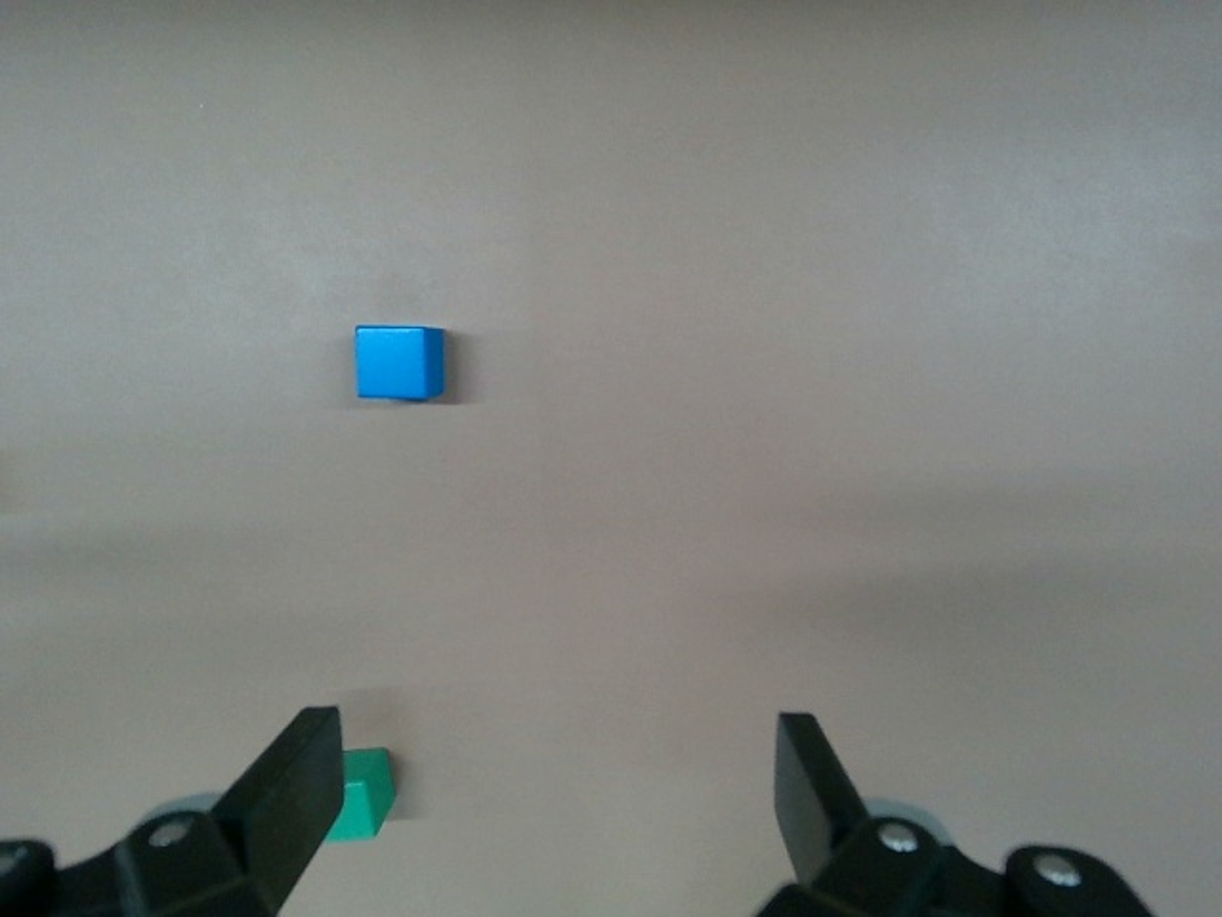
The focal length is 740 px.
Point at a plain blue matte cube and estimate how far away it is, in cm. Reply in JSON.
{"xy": [401, 358], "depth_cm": 50.8}
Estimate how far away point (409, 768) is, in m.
0.610
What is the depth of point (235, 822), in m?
0.113
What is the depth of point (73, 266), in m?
0.549
